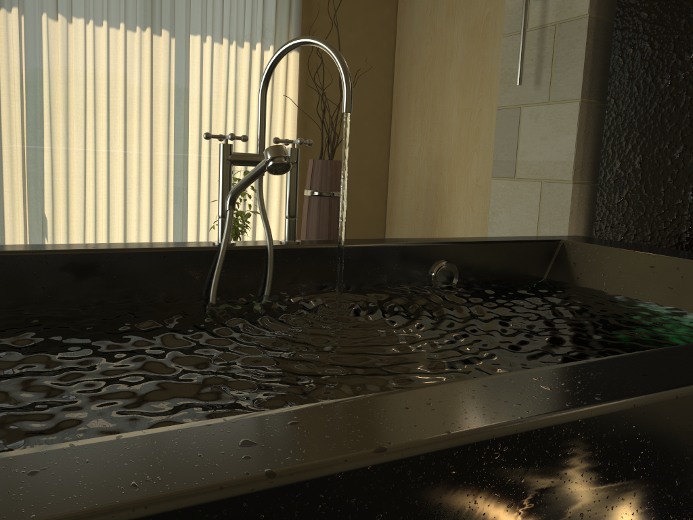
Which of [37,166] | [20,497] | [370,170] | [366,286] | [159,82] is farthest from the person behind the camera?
[370,170]

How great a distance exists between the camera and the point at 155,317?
113 cm

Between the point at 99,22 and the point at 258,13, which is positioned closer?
the point at 99,22

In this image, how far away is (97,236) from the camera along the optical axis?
10.6 ft

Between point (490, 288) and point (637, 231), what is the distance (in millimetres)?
832

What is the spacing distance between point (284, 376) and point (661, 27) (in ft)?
6.10

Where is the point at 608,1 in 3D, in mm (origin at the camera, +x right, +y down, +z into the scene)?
(990, -942, 2270)

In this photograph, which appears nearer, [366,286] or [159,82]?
[366,286]

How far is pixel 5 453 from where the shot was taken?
37 cm

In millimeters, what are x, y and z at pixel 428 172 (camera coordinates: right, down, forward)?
(505, -478, 3683)

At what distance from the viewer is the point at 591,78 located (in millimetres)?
2286

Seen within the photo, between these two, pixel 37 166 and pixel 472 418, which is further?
pixel 37 166

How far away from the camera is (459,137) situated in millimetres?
3414

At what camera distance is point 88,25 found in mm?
3070

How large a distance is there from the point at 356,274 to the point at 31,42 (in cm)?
242

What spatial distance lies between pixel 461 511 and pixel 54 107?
318 cm

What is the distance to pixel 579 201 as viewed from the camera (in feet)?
7.71

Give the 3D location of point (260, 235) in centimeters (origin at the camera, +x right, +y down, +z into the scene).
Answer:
(-53, -9, 369)

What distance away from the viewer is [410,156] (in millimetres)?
3853

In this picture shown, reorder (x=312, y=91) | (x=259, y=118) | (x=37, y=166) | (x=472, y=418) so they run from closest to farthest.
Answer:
(x=472, y=418)
(x=259, y=118)
(x=37, y=166)
(x=312, y=91)

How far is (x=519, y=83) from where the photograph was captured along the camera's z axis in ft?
7.88

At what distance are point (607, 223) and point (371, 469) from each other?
206cm

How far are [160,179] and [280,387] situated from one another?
9.08 feet
